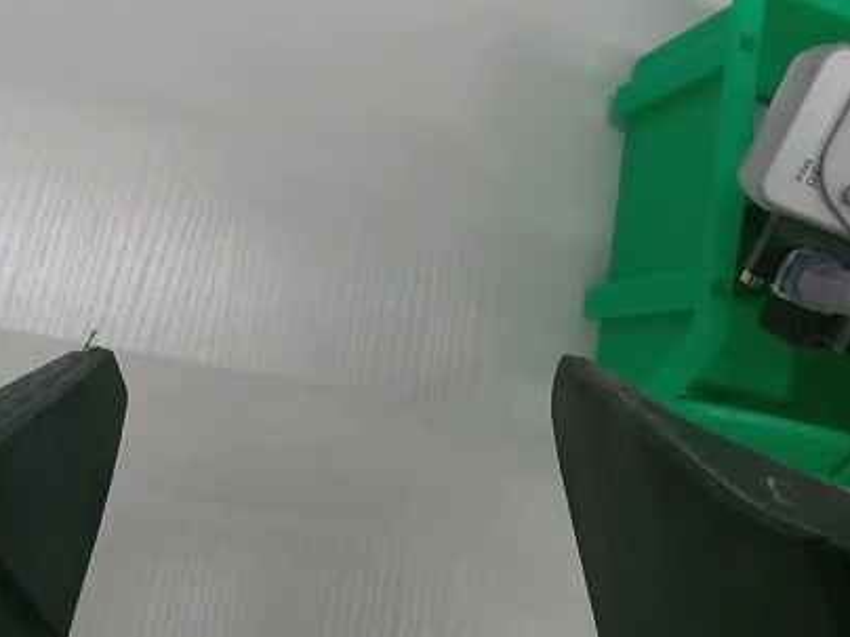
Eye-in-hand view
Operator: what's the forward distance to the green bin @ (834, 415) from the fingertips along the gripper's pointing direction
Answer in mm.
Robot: 89
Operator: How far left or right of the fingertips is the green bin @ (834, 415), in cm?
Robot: 20.0 to the right
